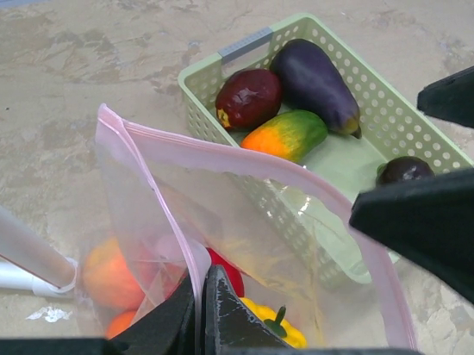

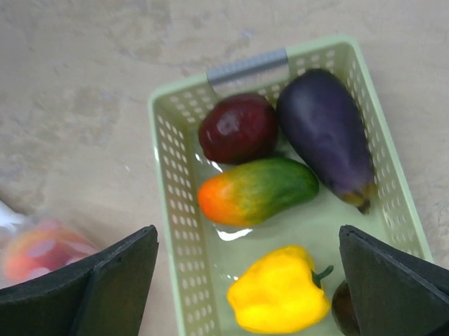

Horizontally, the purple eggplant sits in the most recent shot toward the right.
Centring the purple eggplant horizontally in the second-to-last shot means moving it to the left.
